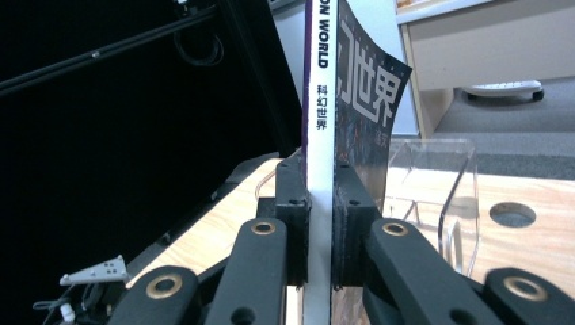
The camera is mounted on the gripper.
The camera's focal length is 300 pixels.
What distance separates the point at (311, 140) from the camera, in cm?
It's 8.5cm away.
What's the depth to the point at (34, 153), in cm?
Close to 112.2cm.
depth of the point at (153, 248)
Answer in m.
Looks like 1.562m.
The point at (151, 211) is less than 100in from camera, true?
yes
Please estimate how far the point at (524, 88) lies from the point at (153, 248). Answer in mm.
approx 2170mm
